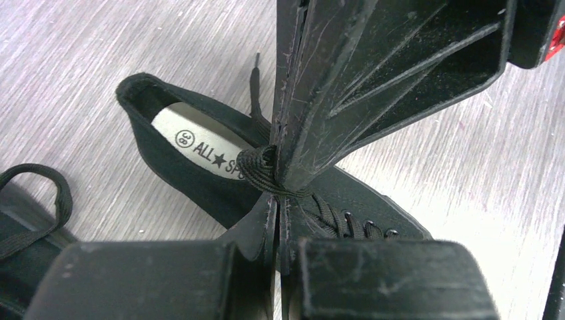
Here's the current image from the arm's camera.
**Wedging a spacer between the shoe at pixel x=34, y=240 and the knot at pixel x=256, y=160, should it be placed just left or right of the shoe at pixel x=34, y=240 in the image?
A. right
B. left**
A

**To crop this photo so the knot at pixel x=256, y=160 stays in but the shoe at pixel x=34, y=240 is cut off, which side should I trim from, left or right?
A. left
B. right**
A

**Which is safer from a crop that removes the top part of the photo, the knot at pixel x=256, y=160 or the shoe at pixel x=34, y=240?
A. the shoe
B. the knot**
A

